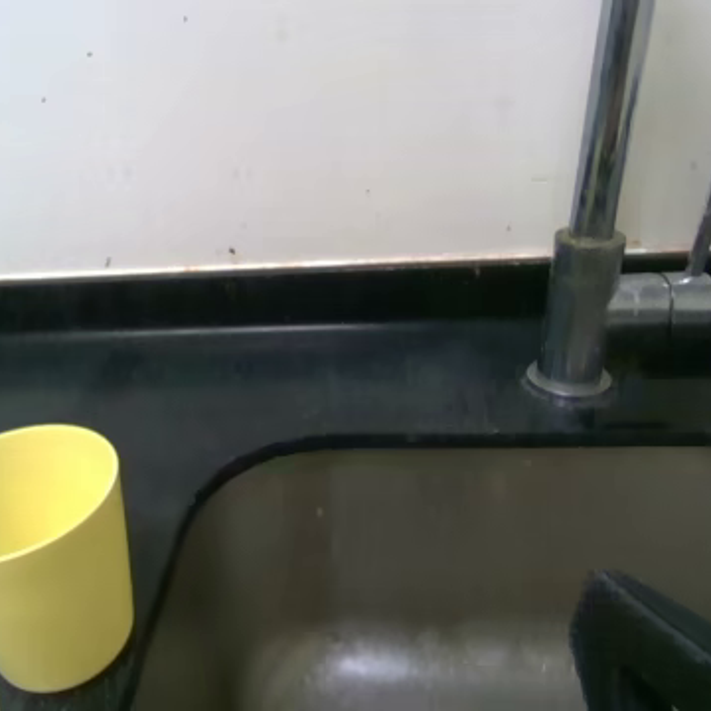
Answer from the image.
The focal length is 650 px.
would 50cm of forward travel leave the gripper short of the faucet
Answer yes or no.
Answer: no
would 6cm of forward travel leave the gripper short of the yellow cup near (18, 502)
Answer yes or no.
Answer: yes
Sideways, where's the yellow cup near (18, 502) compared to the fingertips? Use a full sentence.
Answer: The left/right gap between the gripper fingers and the yellow cup near (18, 502) measures 10.3cm left.
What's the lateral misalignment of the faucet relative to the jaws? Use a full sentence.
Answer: Measured left/right from the fingertips, the faucet sits 19.1cm right.
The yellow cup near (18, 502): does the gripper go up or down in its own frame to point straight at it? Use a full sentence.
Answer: In gripper coordinates, the vertical direction toward the yellow cup near (18, 502) is down.
